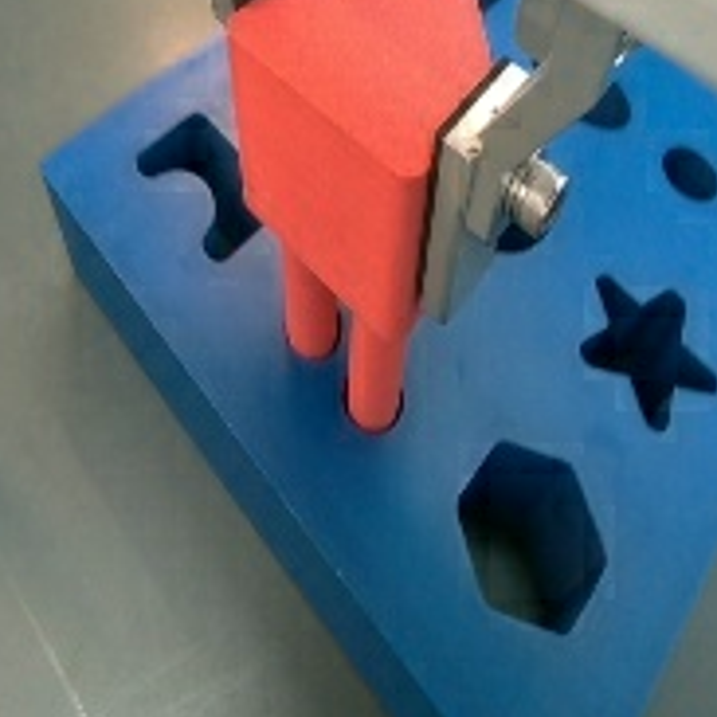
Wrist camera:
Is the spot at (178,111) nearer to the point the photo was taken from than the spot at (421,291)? no
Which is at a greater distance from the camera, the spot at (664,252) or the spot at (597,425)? the spot at (664,252)
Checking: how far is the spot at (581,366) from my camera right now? around 206 millimeters
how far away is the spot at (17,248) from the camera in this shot around 256 millimeters
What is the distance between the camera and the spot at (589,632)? around 173 millimeters
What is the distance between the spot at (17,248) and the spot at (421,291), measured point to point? around 204 millimeters
